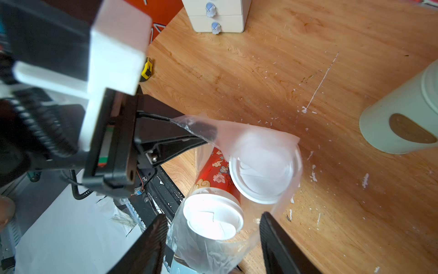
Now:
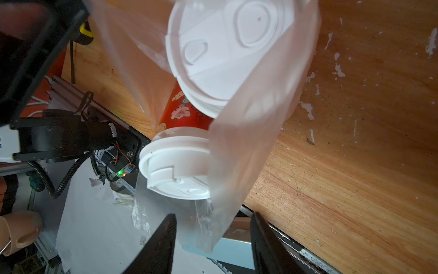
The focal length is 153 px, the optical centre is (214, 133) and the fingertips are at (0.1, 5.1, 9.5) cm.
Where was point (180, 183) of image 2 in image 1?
[210, 224]
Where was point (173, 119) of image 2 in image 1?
[215, 181]
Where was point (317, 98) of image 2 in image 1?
[298, 189]
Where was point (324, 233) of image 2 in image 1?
out of view
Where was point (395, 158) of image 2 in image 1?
[340, 249]
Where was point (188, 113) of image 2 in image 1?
[224, 181]
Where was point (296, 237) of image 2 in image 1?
out of view
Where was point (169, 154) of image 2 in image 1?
[215, 205]
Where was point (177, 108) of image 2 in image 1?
[217, 174]
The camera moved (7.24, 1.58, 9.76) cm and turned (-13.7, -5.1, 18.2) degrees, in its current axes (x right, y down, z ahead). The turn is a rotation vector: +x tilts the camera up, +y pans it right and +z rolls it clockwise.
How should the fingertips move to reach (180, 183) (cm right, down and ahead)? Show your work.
Same point in image 1: (210, 224)
Lens distortion: small
With the camera's turn undone = (210, 224) rotated by (13.7, 5.1, -18.2) degrees = (244, 176)
Disparity in x = 244 - 180 = 64 px
Pixels from centre = 244 - 214 = 30 px
Depth = (focal length · move right - pixels from centre · move ahead) / disparity = (153 · 7.24 - 30 · 9.76) / 64 = (1107.72 - 292.8) / 64 = 814.92 / 64 = 12.7 cm
Right of the camera ≈ -2.8 cm
Down from the camera ≈ 3.8 cm
Offset = (right, down, depth) - fingertips = (-2.8, 3.8, 12.7) - (0.1, 5.1, 9.5) = (-2.9, -1.3, 3.2) cm
If I closed now, would that point be between the fingertips? no
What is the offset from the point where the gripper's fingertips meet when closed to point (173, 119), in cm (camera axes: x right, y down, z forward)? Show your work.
Same point in image 1: (215, 181)
Lens distortion: small
With the camera's turn undone = (215, 181) rotated by (13.7, 5.1, -18.2) degrees = (237, 139)
Disparity in x = 237 - 173 = 64 px
Pixels from centre = 237 - 214 = 23 px
Depth = (focal length · move right - pixels from centre · move ahead) / disparity = (153 · 7.24 - 23 · 9.76) / 64 = (1107.72 - 224.48) / 64 = 883.24 / 64 = 13.8 cm
Right of the camera = (x - centre x) · depth / focal length = (173 - 214) · 13.8 / 153 = -3.7 cm
Down from the camera = (y - centre y) · depth / focal length = (119 - 133) · 13.8 / 153 = -1.3 cm
Offset = (right, down, depth) - fingertips = (-3.7, -1.3, 13.8) - (0.1, 5.1, 9.5) = (-3.8, -6.4, 4.3) cm
If I closed now, would that point be between the fingertips? no
